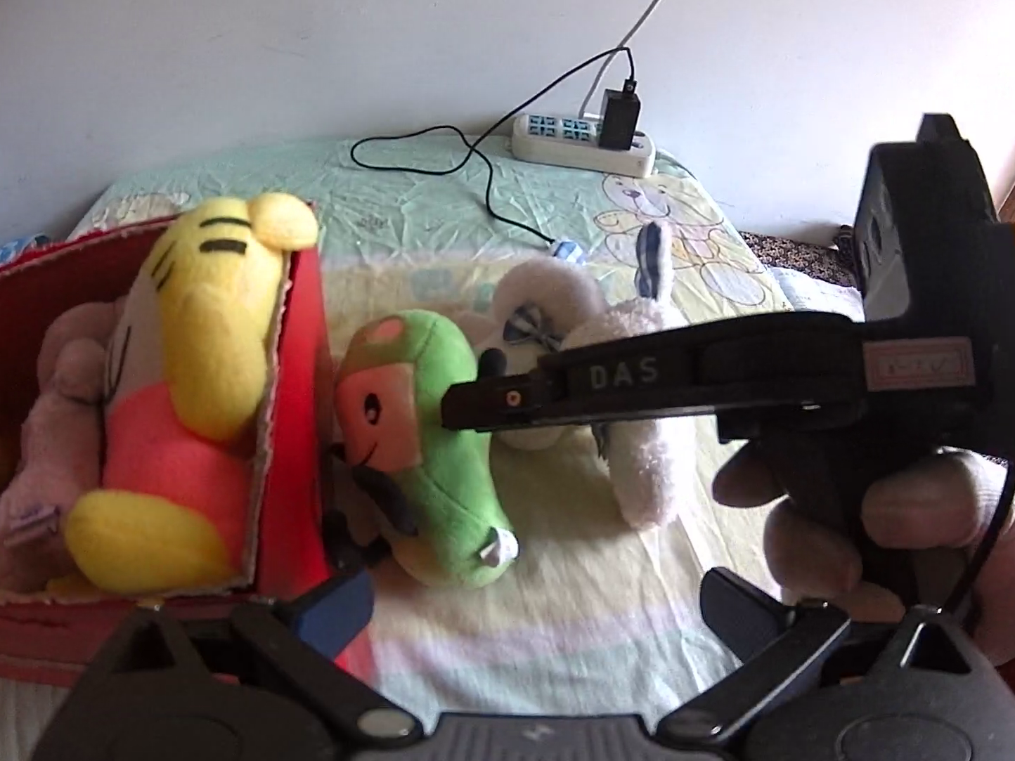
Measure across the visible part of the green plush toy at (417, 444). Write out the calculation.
Actual size ≈ 12.3 cm
Endpoints: (389, 316), (449, 584)
Apparent size = sqrt((449 - 389)^2 + (584 - 316)^2) = 275 px
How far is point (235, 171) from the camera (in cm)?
46.6
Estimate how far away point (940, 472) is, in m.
0.105
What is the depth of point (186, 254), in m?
0.135
